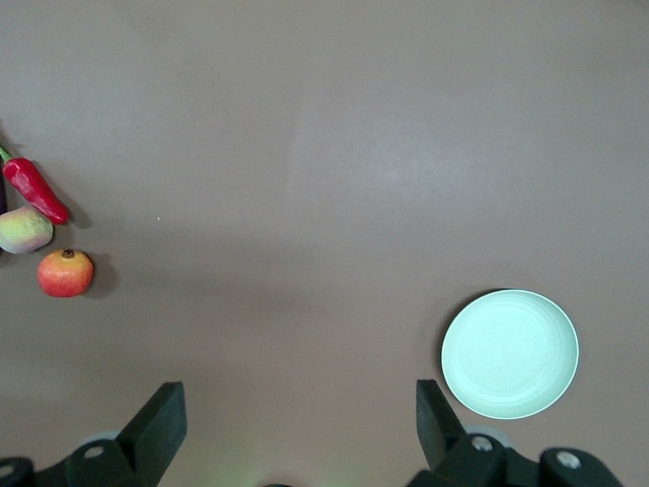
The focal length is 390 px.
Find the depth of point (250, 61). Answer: The camera is 62.2 centimetres from point (250, 61).
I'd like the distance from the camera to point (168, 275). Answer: Depth: 67.0 centimetres.
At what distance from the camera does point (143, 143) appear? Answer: The camera is 64.5 centimetres from point (143, 143).
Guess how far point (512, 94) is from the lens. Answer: Roughly 61.2 centimetres.
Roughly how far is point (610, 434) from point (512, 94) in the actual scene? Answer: roughly 60.1 centimetres
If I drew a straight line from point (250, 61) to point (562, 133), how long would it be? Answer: About 50.7 centimetres, straight-line.
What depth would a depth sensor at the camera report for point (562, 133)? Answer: 61.6 centimetres, roughly.
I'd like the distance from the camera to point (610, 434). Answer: Looks like 67.2 centimetres.
